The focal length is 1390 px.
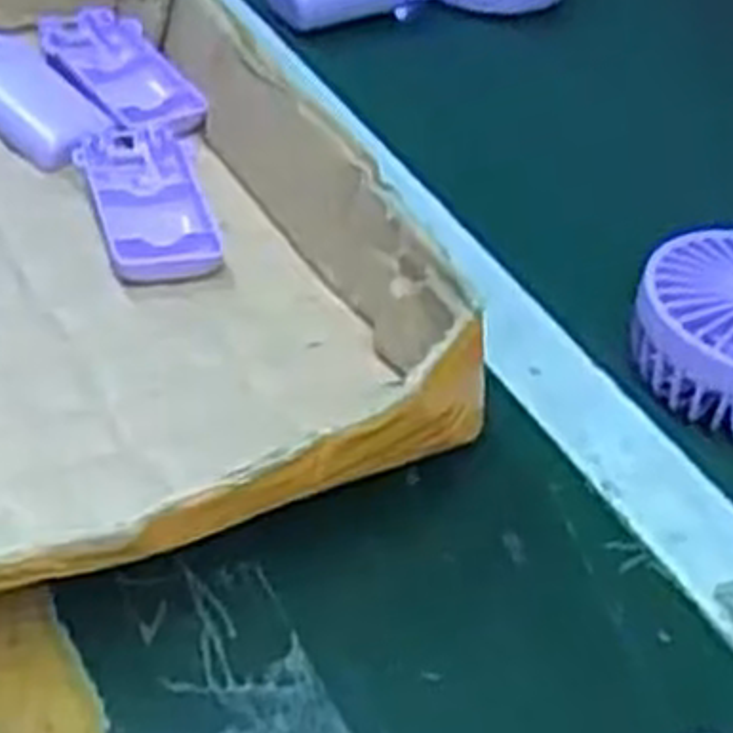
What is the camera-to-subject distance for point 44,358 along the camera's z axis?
50.8 centimetres

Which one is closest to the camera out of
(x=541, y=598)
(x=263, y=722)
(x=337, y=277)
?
(x=263, y=722)

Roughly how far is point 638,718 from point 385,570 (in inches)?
3.42

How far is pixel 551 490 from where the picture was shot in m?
0.499

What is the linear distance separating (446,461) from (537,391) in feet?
0.226

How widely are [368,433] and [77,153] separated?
24.2 centimetres

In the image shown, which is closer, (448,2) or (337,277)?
(337,277)

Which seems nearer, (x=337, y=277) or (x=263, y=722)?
(x=263, y=722)

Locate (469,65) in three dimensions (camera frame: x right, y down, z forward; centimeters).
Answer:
(5.9, -17.4, 80.4)

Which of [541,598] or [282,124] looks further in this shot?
[282,124]

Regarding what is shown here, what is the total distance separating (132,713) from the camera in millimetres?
406

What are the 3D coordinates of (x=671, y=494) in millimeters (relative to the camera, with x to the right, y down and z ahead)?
(106, 44, 512)

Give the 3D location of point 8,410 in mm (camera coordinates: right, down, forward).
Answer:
(-126, 16, 483)

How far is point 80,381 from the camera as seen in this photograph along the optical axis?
1.635 ft

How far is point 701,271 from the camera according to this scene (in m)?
0.563

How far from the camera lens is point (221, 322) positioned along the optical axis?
54.0cm

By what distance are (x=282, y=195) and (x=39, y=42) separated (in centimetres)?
16.0

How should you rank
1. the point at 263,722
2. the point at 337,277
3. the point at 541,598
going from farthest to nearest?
the point at 337,277
the point at 541,598
the point at 263,722

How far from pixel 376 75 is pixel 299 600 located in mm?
412

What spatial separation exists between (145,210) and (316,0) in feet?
0.814

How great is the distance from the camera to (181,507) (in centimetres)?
39.7

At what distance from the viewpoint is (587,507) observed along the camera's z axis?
49.7 cm

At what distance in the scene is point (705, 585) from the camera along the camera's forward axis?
1.585 feet
